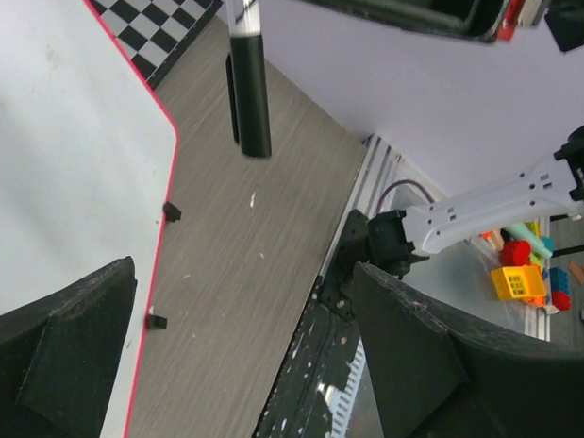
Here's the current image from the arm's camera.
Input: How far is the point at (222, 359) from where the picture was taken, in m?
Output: 0.515 meters.
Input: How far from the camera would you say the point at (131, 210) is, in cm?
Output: 42.5 centimeters.
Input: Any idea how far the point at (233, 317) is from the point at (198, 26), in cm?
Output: 48.3 centimeters.
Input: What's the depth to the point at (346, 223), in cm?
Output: 72.9 centimeters.
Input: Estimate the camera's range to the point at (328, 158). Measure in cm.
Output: 77.4 centimeters.
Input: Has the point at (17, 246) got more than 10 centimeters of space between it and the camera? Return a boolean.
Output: True
